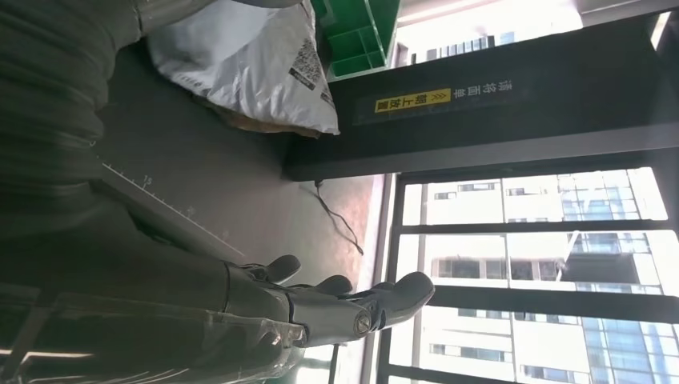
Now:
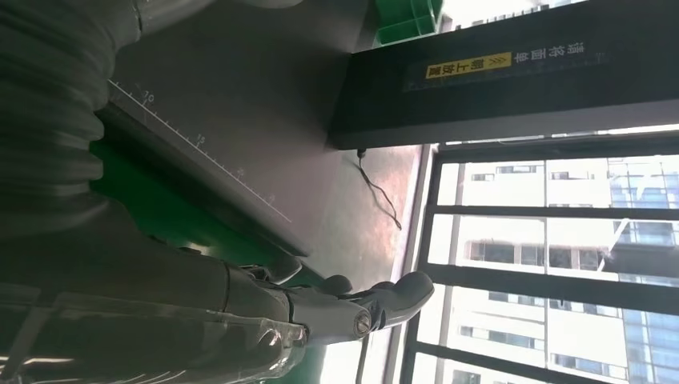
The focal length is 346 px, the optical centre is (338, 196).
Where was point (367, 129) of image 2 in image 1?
[320, 161]
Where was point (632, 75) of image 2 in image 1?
[553, 110]
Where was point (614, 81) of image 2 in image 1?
[539, 115]
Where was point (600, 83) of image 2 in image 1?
[528, 117]
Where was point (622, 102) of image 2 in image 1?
[547, 134]
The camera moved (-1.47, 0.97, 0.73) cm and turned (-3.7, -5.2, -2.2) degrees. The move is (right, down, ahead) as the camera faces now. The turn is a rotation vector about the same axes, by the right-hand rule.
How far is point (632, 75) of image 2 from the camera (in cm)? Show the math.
In image 1: (553, 110)
Lens distortion: small
With the camera's turn undone = (553, 110) rotated by (3.7, 5.2, 2.2) degrees = (608, 89)
Parallax in x = 608 − 632 = -24 px
Pixels from centre = 608 − 338 = 270 px
Depth = (focal length × move right − pixels from centre × move ahead) ÷ parallax = (346 × (-1.47) − 270 × 0.73) ÷ (-24) = (-508.62 − 197.1) ÷ (-24) = -705.72 ÷ (-24) = 29.4 cm
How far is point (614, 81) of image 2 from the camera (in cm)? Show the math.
In image 1: (539, 115)
Lens distortion: small
With the camera's turn undone = (539, 115) rotated by (3.7, 5.2, 2.2) degrees = (591, 94)
Parallax in x = 591 − 614 = -23 px
Pixels from centre = 591 − 338 = 253 px
Depth = (focal length × move right − pixels from centre × move ahead) ÷ parallax = (346 × (-1.47) − 253 × 0.73) ÷ (-23) = (-508.62 − 184.69) ÷ (-23) = -693.31 ÷ (-23) = 30.1 cm
